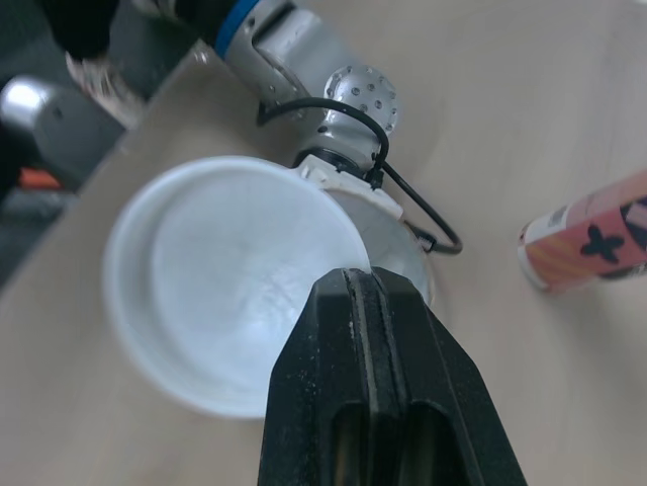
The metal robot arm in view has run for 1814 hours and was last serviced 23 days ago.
Input: Which is nearest the camera out of the spot at pixel (367, 68) and the spot at pixel (252, 382)?
Output: spot at pixel (252, 382)
Input: From where the camera stands, is the spot at pixel (467, 112) or the point located at (227, 329) closer?
Output: point located at (227, 329)
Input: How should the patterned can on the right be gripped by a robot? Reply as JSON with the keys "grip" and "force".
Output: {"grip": "around the sides", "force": "gentle"}
Input: i need the depth for the spot at pixel (442, 300)
[centimeters] Digits only.
Output: 29.3
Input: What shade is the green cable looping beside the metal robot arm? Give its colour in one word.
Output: Black
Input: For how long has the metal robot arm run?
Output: 1814 hours
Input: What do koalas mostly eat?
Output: Eucalyptus leaves
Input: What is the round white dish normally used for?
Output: Holding or serving food
